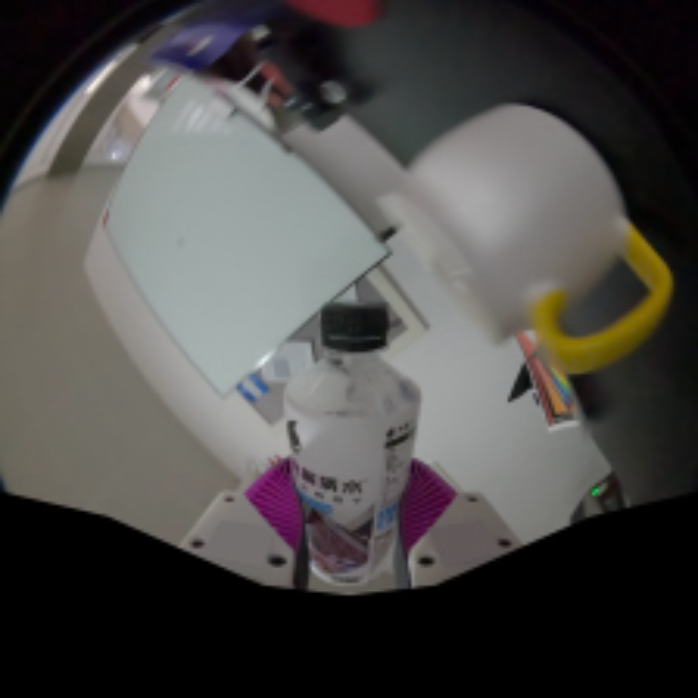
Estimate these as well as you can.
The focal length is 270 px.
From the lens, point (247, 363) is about 0.95 m away.
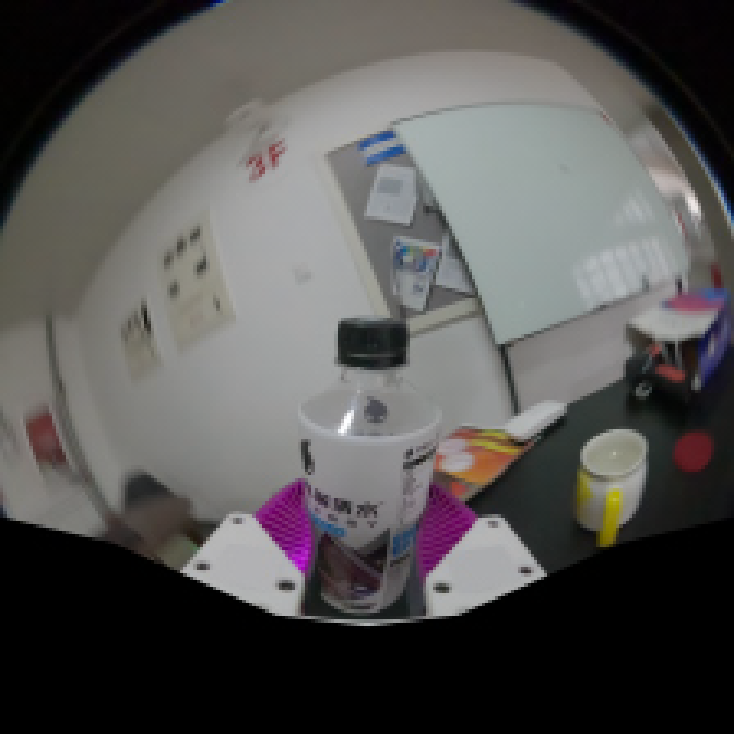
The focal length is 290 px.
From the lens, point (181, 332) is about 1.51 m away.
